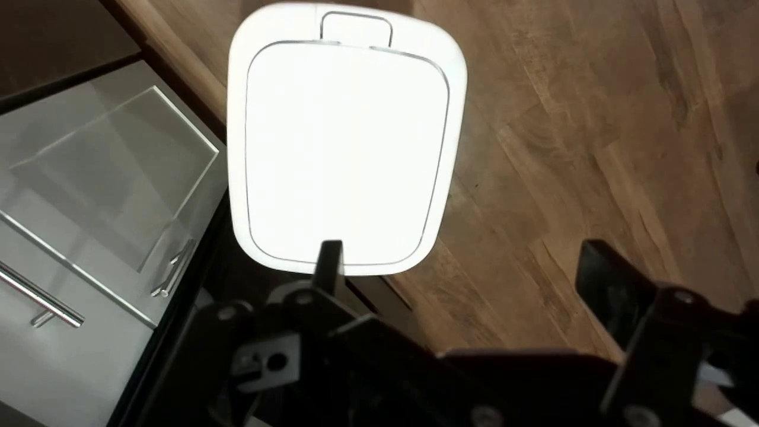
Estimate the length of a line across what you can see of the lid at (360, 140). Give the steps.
Real span ≈ 30.9 cm
Opposite edges: (228, 133), (456, 146)
Span in the image = √((456 - 228)² + (146 - 133)²) = 228 px
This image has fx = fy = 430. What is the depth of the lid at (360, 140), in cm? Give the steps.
Depth = focal length · real span / span in the image = 430 · 30.9 / 228 = 58.3 cm
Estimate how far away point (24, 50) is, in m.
0.62
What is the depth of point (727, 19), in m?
1.17
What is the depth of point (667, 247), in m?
1.50
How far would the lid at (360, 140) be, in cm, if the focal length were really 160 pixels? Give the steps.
Depth = focal length · real span / span in the image = 160 · 30.9 / 228 = 21.7 cm
